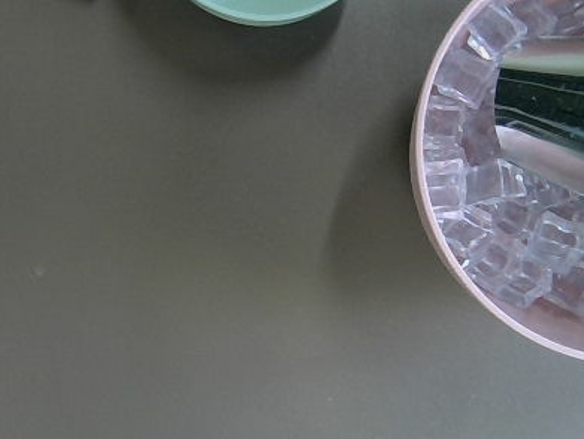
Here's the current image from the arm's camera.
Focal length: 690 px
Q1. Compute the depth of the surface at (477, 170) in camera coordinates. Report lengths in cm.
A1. The z-distance from the camera to the surface at (477, 170) is 37.1 centimeters.

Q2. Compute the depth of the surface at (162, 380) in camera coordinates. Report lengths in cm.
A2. The z-distance from the camera to the surface at (162, 380) is 39.5 centimeters.

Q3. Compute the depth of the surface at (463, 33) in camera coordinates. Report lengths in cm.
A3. The z-distance from the camera to the surface at (463, 33) is 34.0 centimeters.

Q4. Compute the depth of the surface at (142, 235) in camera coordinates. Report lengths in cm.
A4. The z-distance from the camera to the surface at (142, 235) is 39.8 centimeters.

